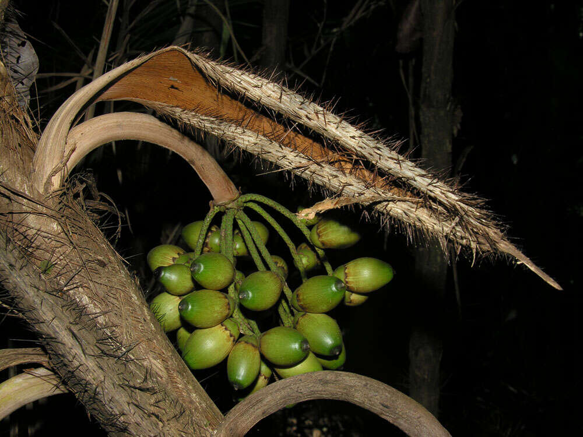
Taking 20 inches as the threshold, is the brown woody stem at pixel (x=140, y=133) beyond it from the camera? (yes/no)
no
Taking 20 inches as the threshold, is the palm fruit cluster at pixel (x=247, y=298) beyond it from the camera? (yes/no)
no
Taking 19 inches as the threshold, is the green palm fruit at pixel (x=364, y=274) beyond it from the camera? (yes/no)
no
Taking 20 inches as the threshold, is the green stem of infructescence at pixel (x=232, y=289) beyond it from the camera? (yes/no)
no
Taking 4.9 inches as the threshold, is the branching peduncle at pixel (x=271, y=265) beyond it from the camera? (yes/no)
yes
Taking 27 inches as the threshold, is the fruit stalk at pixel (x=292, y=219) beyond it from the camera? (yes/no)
no
